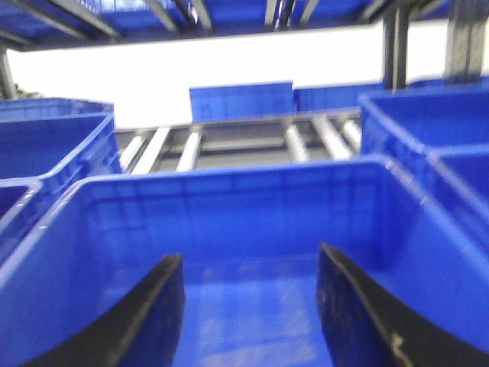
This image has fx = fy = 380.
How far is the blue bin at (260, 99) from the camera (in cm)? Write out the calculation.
True size ≈ 41.9 cm
Edge pixels: (192, 104), (292, 98)
Apparent size = √((292 − 192)² + (104 − 98)²) = 100 px
Distance = focal length × true size ÷ apparent size = 380 × 41.9 ÷ 100 = 159.2 cm
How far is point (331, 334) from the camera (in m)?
0.101
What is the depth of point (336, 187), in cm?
52.2
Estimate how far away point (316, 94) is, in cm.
189.7
